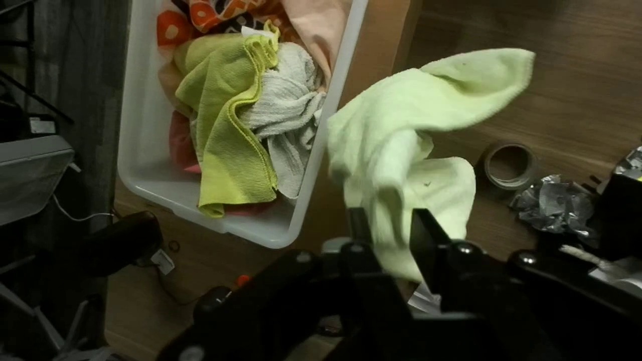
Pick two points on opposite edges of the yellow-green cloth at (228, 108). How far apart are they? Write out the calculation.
Physical size ≈ 20.5 cm
Opposite edges: (225, 34), (232, 203)
Apparent size = √((232 - 225)² + (203 - 34)²) = 169 px
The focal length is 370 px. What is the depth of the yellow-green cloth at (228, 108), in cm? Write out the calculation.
Distance from the camera = focal length · physical size / apparent size = 370 · 20.5 / 169 = 44.9 cm
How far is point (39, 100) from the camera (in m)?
1.771
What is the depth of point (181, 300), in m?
1.001
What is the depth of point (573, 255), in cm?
68.5
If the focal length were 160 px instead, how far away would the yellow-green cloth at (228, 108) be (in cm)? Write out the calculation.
Distance from the camera = focal length · physical size / apparent size = 160 · 20.5 / 169 = 19.4 cm
